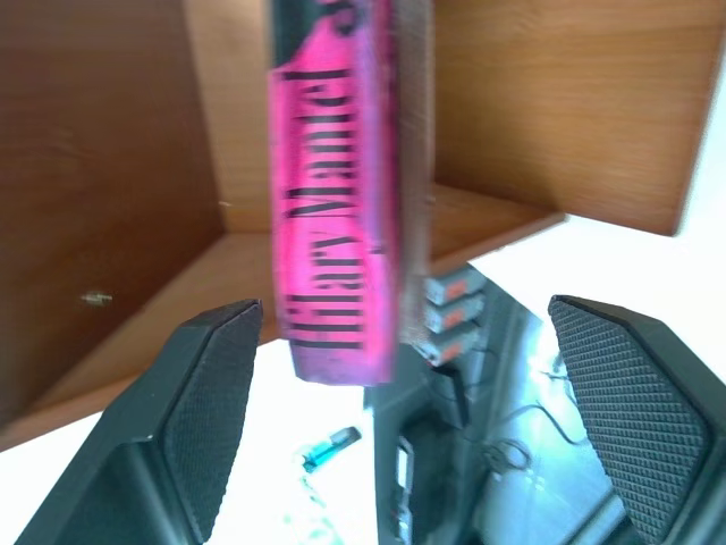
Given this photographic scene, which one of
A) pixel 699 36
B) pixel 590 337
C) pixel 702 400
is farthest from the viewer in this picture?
pixel 699 36

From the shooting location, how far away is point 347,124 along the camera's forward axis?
0.097 m

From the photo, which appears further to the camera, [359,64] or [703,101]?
[703,101]

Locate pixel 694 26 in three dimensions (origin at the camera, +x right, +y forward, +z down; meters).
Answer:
(0.150, 0.200, -0.112)

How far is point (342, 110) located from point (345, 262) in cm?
3.4

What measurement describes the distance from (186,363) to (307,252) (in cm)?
4.2

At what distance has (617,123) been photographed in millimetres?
237

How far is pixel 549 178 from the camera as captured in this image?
280 mm

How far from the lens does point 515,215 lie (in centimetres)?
27.8

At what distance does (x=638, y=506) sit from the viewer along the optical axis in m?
0.073

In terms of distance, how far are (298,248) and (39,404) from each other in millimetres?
133

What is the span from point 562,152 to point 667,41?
7.4 cm

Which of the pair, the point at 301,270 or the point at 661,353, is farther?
the point at 301,270

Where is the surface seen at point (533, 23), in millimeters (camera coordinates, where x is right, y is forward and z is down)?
(99, 257, -146)

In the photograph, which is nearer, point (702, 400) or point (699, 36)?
point (702, 400)

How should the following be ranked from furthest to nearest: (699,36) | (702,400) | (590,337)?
(699,36)
(590,337)
(702,400)

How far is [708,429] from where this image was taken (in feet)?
0.197

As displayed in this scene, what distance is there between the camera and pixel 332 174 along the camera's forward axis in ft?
0.325

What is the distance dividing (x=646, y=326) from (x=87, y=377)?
7.43 inches

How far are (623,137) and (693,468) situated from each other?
0.728 ft

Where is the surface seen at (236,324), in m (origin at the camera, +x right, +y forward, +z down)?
(-0.025, 0.089, 0.010)

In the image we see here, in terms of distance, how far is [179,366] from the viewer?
7.0 centimetres

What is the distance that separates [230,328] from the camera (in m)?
0.086
